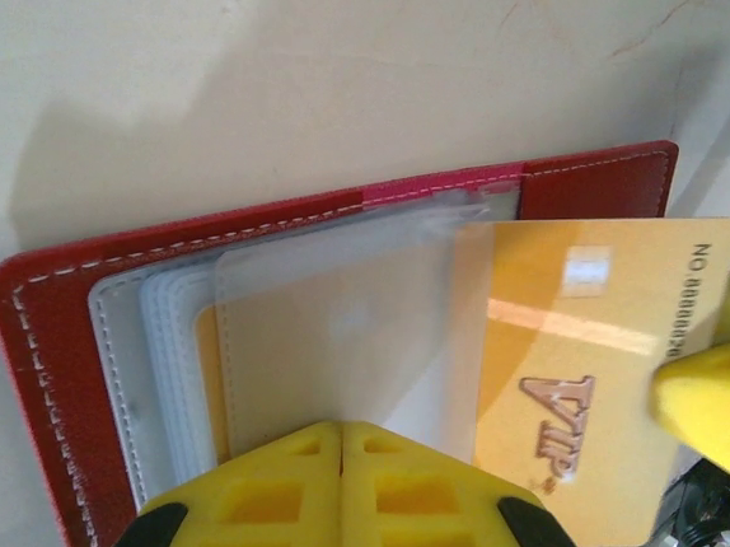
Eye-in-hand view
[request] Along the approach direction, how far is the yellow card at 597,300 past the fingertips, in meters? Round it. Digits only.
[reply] 0.02
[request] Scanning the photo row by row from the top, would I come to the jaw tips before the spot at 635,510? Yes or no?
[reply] yes
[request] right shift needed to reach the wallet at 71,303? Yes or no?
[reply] no
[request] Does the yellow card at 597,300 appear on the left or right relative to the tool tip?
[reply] right
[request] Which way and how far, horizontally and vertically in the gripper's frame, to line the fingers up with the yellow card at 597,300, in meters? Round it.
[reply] 0.05 right, 0.02 up
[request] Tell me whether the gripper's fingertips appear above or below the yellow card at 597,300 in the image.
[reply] below
